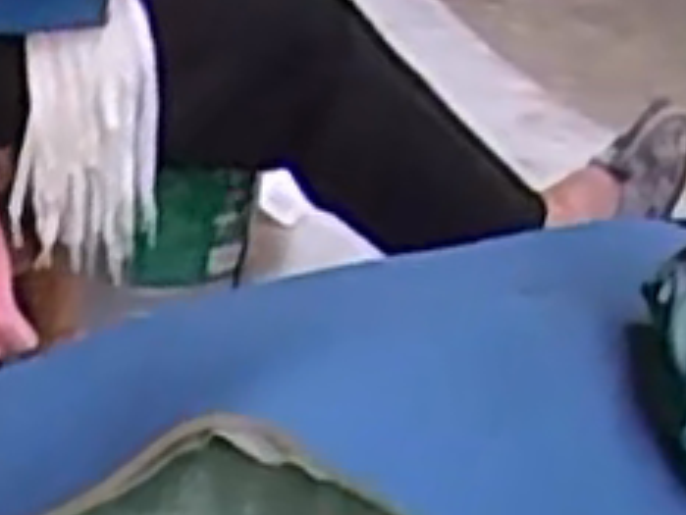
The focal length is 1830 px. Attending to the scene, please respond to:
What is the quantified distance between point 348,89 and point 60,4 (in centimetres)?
40.1

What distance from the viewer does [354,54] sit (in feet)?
5.076

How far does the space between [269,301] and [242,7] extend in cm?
52.9

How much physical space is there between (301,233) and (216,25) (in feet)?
0.706

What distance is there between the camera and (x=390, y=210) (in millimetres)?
1635

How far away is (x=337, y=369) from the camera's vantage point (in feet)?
3.204

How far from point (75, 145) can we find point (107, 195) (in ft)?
0.178

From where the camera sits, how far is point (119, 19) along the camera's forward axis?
1.265 meters

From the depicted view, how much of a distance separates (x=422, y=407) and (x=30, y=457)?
0.218 m

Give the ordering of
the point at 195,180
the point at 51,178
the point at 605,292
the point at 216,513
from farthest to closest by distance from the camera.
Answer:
the point at 195,180, the point at 51,178, the point at 605,292, the point at 216,513

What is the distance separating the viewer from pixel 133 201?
132.9 cm

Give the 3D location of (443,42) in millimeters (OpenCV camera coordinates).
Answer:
(130, -279, 2375)

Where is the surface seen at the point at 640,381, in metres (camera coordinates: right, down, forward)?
(0.144, 0.060, 0.892)

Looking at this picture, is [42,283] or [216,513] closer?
[216,513]

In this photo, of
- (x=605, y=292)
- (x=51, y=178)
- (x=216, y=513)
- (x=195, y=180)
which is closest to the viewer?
(x=216, y=513)

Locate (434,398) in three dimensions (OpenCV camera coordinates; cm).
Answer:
(4.6, 7.2, 93.8)

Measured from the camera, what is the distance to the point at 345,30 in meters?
1.528

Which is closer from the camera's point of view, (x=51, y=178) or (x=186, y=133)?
(x=51, y=178)

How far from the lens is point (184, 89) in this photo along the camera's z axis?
1.599m

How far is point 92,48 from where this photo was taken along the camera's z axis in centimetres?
123.9

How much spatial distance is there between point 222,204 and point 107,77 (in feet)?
0.912

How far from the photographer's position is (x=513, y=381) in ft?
3.065

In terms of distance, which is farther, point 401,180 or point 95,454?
point 401,180
